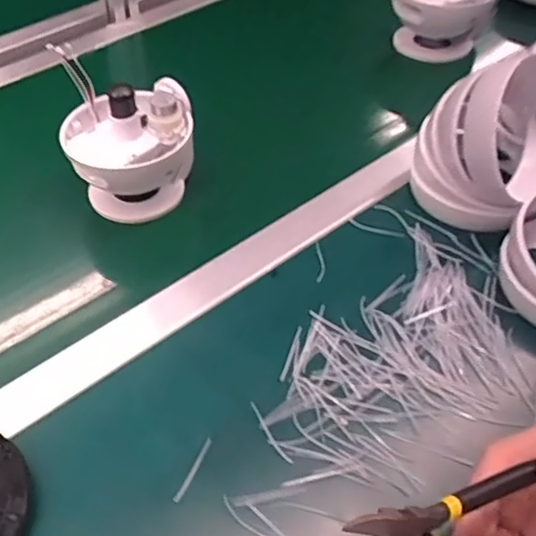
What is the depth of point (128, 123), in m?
0.504
